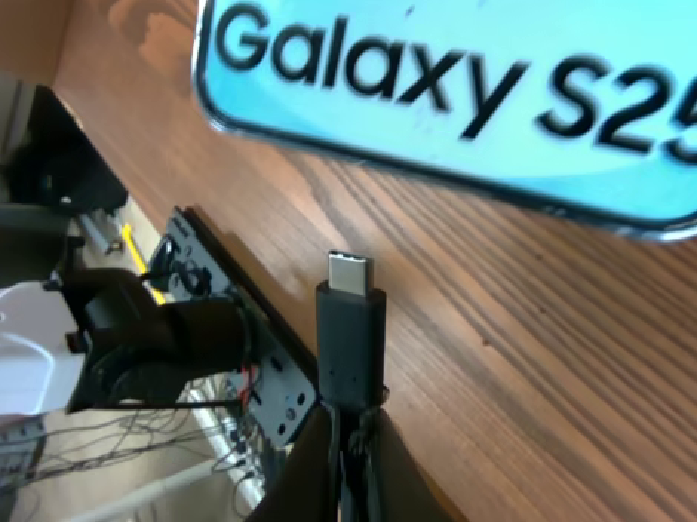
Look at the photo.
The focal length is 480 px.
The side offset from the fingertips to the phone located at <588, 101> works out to 26 mm right.
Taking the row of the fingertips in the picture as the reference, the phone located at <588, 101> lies above it.
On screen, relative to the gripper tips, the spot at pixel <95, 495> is lower.
